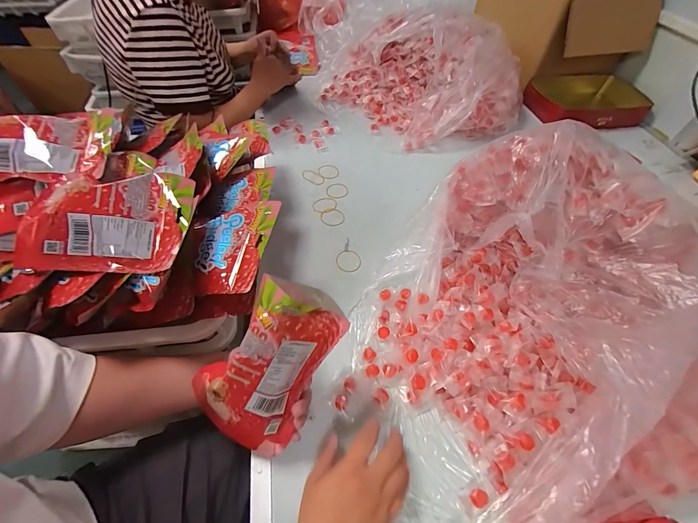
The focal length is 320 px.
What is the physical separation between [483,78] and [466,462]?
2.782ft

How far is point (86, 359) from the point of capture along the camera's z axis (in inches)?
14.50

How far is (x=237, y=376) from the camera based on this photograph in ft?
1.110

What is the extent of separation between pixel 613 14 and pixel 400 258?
0.957m

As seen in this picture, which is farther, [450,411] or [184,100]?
[184,100]

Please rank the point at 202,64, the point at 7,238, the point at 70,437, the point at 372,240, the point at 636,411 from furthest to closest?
1. the point at 202,64
2. the point at 372,240
3. the point at 7,238
4. the point at 70,437
5. the point at 636,411

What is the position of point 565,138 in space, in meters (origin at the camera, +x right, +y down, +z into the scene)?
(0.365, -0.207, 0.534)

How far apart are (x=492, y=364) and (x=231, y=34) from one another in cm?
127.0

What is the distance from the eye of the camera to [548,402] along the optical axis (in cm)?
40.4

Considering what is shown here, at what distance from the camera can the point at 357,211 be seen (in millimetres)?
690

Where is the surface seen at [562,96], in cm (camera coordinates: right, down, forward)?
(73.1, -56.4, 108.5)

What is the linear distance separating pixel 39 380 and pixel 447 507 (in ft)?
1.576

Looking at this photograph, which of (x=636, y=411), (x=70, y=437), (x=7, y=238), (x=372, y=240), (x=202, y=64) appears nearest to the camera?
(x=636, y=411)

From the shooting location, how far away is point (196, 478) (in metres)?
0.408

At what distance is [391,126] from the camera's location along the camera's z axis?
0.891m

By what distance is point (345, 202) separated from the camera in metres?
0.711

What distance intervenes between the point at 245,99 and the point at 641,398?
936 mm

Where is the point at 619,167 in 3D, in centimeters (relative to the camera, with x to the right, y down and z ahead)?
(45.5, -15.9, 53.4)

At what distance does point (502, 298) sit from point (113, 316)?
0.554m

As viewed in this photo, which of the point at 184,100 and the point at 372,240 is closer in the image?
the point at 372,240

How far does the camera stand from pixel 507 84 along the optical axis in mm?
832

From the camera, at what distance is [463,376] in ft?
1.420

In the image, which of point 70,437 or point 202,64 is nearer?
point 70,437
